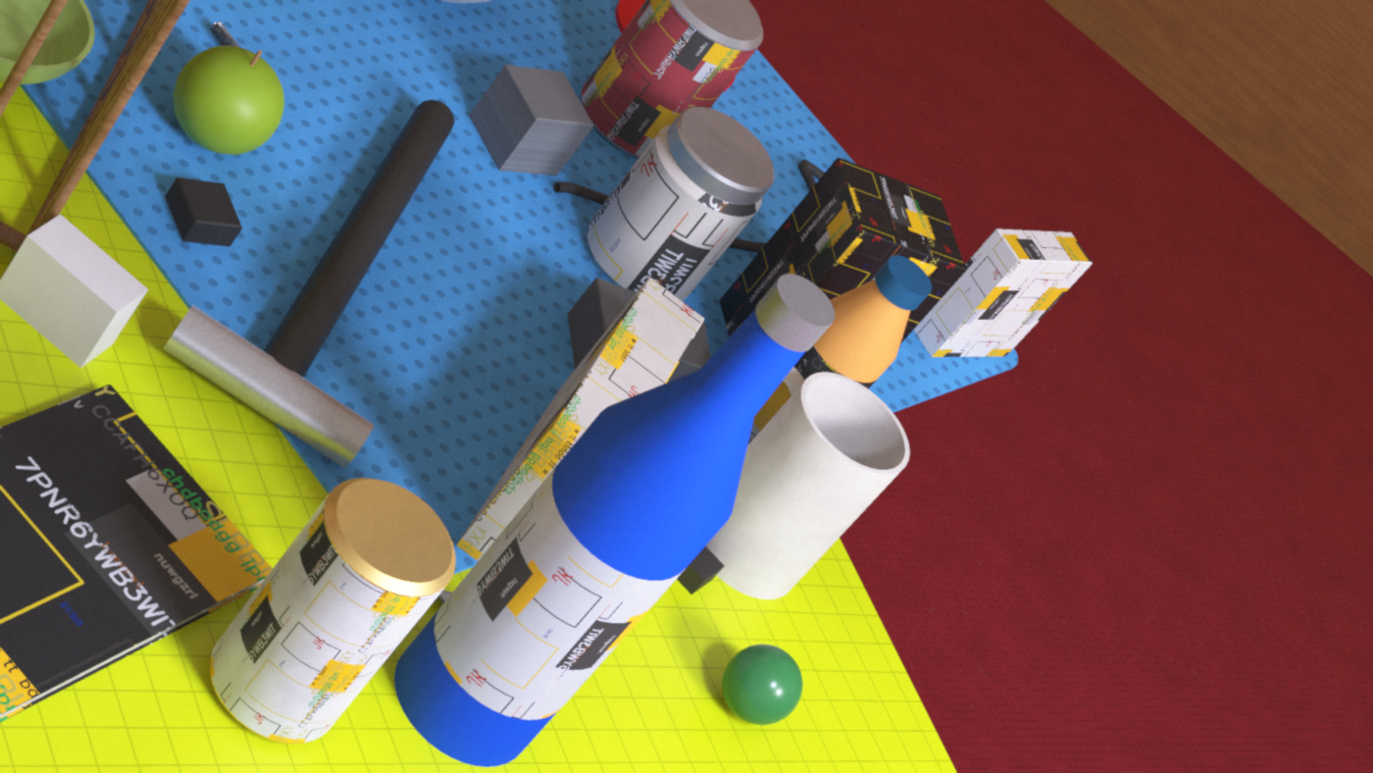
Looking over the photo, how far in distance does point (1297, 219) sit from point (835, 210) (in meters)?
2.506

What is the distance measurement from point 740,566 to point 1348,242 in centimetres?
266.7

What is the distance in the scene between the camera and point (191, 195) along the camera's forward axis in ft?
4.844

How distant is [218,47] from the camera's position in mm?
1523

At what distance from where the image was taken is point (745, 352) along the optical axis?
1204mm

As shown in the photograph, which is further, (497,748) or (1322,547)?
(1322,547)

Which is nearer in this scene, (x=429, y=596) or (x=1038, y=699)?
(x=429, y=596)

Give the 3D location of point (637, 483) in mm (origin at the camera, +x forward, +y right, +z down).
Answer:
(1228, -21, 43)

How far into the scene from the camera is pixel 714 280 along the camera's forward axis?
1.741 m

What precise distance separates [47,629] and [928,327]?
756 millimetres

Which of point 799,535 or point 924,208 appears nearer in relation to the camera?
point 799,535

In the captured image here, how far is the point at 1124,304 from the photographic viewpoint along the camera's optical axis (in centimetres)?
353.5

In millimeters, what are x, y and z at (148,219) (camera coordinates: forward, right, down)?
(1471, -285, -89)

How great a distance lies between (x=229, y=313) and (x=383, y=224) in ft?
0.406

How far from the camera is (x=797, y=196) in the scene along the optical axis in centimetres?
186.8

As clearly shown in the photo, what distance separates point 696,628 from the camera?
4.935 feet

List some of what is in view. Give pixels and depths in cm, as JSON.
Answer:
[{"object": "ball", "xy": [762, 684], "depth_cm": 144.7}, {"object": "block", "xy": [203, 212], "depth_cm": 147.3}]

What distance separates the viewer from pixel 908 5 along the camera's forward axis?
3.764 meters
